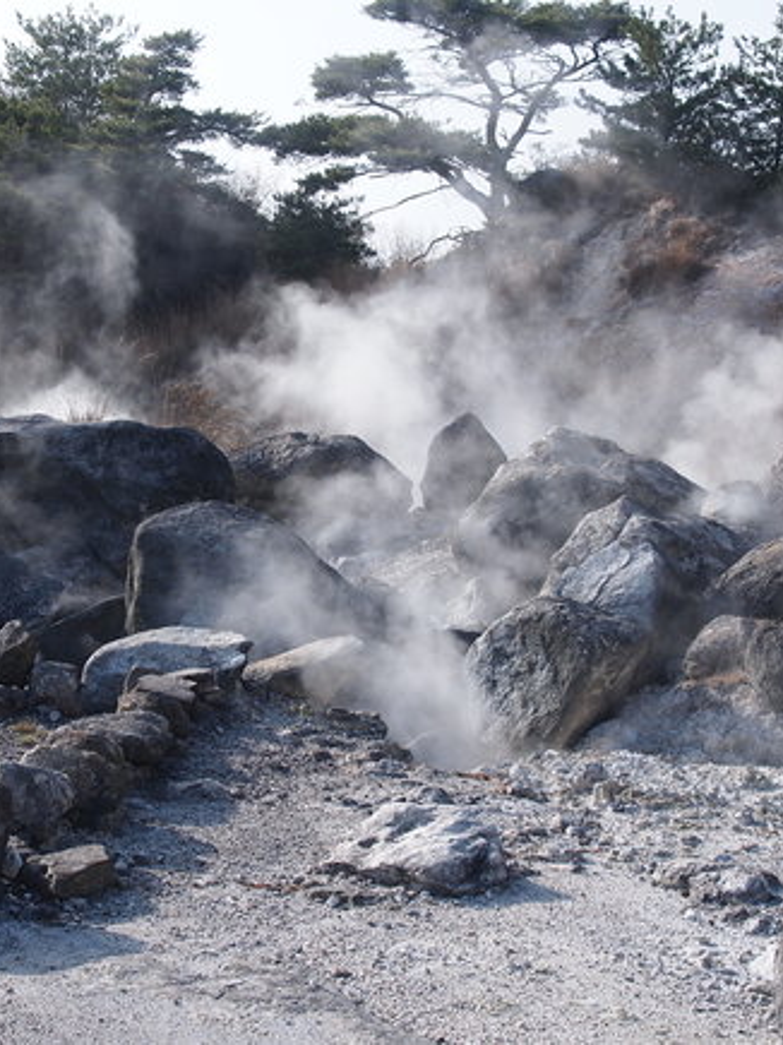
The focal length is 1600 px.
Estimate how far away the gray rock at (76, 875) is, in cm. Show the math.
Opposite edges: (24, 883), (115, 863)
True size ≈ 31.8 cm
Size in pixels = √((115 - 24)² + (883 - 863)²) = 93 px
Depth = focal length · true size / size in pixels = 1600 · 31.8 / 93 = 547.1 cm
